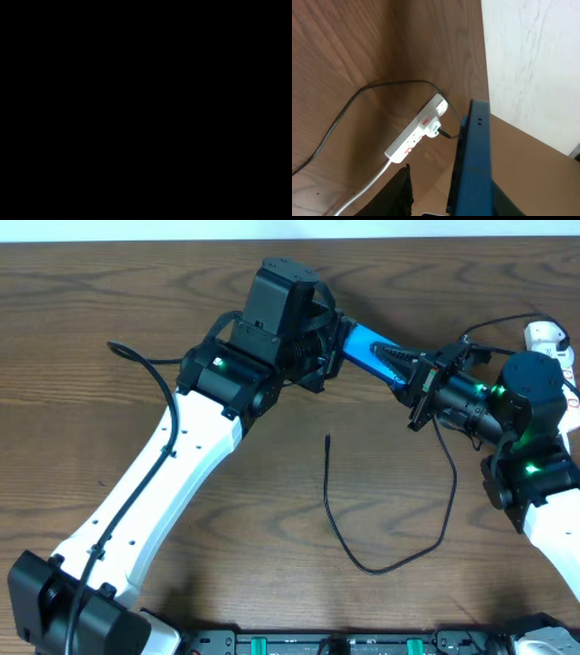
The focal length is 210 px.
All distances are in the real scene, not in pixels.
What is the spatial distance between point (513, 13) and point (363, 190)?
555mm

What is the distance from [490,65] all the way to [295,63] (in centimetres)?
55.1

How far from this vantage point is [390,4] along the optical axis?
0.327m

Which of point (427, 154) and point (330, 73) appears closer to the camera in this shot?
point (330, 73)

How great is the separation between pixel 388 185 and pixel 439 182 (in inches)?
32.62

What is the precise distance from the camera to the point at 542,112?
2.196ft

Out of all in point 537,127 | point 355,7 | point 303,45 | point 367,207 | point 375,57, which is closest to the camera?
point 367,207

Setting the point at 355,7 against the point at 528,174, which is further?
the point at 528,174

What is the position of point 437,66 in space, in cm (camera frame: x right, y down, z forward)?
(0.4, -10.0, 49.5)

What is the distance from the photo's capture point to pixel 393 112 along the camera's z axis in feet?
1.519

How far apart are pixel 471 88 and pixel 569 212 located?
1.730 ft

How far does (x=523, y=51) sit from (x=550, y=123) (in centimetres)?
30.6

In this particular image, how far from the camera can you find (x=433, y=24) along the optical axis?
416 mm

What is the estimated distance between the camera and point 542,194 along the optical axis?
2.368 feet

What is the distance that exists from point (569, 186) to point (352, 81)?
77.6 cm

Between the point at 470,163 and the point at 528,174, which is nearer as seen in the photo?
the point at 470,163

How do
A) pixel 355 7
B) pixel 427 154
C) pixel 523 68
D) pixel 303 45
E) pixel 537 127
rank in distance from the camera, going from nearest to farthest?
pixel 303 45 < pixel 355 7 < pixel 523 68 < pixel 427 154 < pixel 537 127

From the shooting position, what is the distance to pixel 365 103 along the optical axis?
39.2 cm

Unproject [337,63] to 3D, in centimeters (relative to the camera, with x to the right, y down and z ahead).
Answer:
(-14.7, -6.7, 31.2)

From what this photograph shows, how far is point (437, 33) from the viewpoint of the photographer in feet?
1.439

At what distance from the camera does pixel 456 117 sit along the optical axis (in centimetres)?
71.4

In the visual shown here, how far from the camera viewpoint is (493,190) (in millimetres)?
72

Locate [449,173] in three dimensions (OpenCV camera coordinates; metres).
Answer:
(0.057, 0.272, 0.872)
